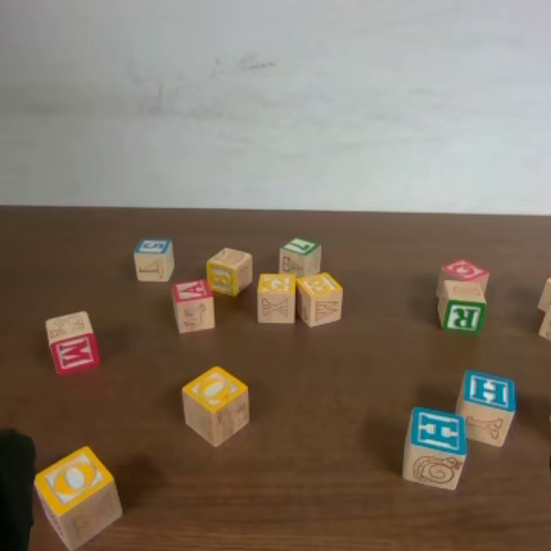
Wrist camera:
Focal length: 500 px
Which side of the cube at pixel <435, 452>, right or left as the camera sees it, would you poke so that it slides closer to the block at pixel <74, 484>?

Right

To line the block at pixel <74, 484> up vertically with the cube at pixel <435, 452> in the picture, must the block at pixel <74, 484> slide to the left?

No

